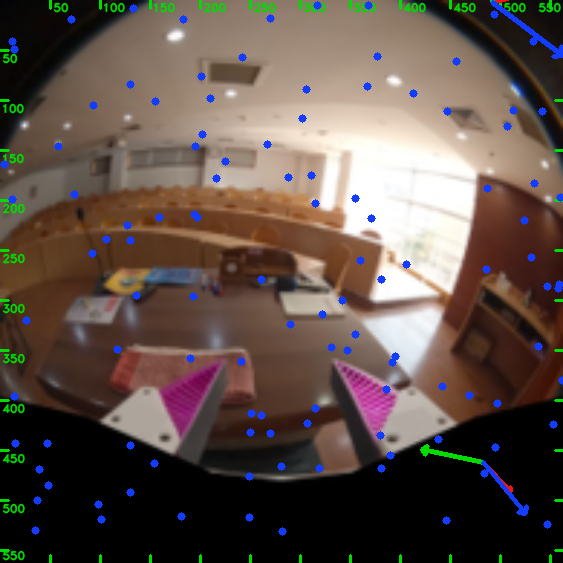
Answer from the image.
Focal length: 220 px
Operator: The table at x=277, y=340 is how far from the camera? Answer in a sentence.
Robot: The photo places the table at x=277, y=340 at a depth of 2.3 ft.
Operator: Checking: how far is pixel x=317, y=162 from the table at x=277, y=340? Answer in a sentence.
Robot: In the real scene, pixel x=317, y=162 and the table at x=277, y=340 are separated by 24.5 ft, point to point.
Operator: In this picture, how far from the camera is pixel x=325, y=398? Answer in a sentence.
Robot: Along the camera's viewing axis, pixel x=325, y=398 is 1.6 ft out.
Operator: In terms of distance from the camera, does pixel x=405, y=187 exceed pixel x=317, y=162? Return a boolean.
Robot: False
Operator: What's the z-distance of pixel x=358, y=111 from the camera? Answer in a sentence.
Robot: From the viewpoint of this photo, pixel x=358, y=111 is 6.0 ft away.
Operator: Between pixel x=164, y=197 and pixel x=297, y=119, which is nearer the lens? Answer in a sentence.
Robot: Looking at pixel x=297, y=119 and pixel x=164, y=197, what sits nearer the lens is pixel x=297, y=119.
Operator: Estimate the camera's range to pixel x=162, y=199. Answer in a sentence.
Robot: Pixel x=162, y=199 sits 14.7 ft from the camera.
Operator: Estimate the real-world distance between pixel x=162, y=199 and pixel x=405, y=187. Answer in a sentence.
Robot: Measured in 3D, the distance from pixel x=162, y=199 to pixel x=405, y=187 is 19.4 ft.
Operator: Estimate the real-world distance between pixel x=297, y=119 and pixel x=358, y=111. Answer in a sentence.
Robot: Going straight from pixel x=297, y=119 to pixel x=358, y=111 covers 3.8 ft.
